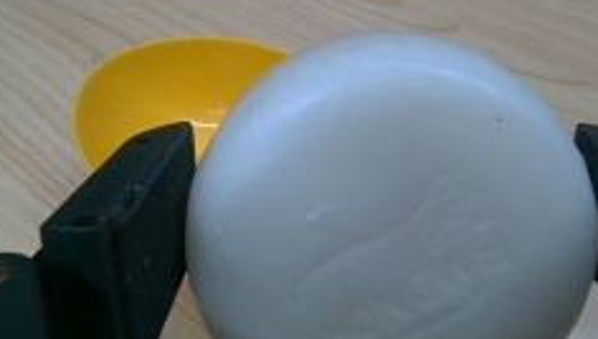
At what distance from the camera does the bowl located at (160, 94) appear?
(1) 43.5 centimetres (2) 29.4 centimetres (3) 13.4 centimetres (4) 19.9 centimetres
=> (4) 19.9 centimetres
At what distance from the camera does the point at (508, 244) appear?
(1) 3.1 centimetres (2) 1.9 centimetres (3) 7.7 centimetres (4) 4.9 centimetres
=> (3) 7.7 centimetres
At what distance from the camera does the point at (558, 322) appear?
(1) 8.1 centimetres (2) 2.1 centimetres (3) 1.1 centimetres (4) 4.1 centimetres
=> (1) 8.1 centimetres
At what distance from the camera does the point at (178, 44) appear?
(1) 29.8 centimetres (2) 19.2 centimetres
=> (2) 19.2 centimetres
